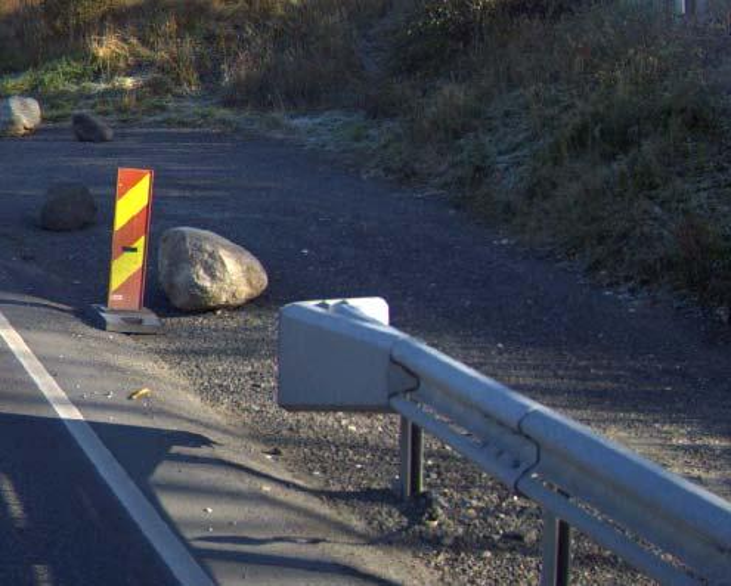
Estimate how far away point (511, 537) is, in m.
5.531
